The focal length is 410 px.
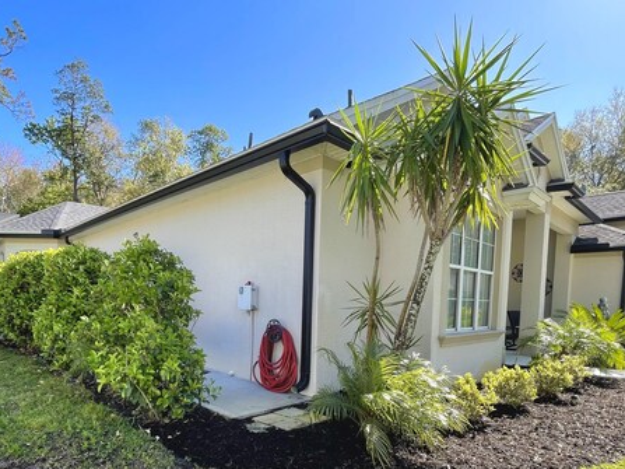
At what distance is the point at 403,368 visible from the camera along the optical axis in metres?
4.65

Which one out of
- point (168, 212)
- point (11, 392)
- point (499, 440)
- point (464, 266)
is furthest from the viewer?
point (168, 212)

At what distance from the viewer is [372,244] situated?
6.20 m

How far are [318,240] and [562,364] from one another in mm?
4687

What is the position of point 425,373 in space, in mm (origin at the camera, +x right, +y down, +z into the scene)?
(1244, 1521, 4584)

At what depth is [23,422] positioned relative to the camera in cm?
439

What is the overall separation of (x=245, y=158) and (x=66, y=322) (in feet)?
11.2

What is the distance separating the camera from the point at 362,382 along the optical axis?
4273 millimetres

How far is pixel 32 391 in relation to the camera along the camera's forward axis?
5.53 metres

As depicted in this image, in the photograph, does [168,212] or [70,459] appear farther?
[168,212]

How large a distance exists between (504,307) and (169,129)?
2811cm

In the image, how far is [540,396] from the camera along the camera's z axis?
612 centimetres

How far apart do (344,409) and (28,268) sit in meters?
6.75

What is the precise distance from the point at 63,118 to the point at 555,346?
111 feet

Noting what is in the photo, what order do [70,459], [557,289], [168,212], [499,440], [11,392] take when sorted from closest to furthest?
[70,459] → [499,440] → [11,392] → [168,212] → [557,289]

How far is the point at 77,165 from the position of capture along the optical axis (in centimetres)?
3098

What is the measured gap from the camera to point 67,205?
17.4 meters

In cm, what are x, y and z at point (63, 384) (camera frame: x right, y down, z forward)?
(-355, 213, 585)

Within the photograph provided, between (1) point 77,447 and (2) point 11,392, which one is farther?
(2) point 11,392

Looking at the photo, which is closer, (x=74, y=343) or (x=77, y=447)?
(x=77, y=447)

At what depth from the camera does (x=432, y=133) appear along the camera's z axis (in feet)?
14.5

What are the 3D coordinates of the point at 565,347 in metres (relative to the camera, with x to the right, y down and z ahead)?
(4.96, 2.22, 8.23)

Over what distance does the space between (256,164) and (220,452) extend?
3.58 m
